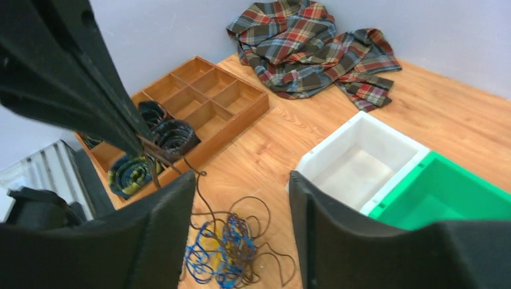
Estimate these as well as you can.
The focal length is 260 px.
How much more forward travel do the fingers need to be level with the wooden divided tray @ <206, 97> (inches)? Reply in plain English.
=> The gripper's remaining advance to be level with the wooden divided tray @ <206, 97> is 14.2 inches.
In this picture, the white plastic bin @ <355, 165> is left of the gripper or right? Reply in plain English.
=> With respect to the fingers, the white plastic bin @ <355, 165> is located on the right.
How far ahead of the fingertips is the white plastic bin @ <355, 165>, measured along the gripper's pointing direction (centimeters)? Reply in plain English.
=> For the fingertips to be even with the white plastic bin @ <355, 165>, the arm must advance 18.5 centimeters.
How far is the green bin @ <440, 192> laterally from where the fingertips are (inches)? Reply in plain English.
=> The left-right offset of the green bin @ <440, 192> with respect to the end effector is 11.4 inches to the right.
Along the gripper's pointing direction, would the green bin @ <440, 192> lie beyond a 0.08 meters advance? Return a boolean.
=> True
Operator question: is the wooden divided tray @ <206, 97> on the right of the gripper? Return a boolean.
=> False
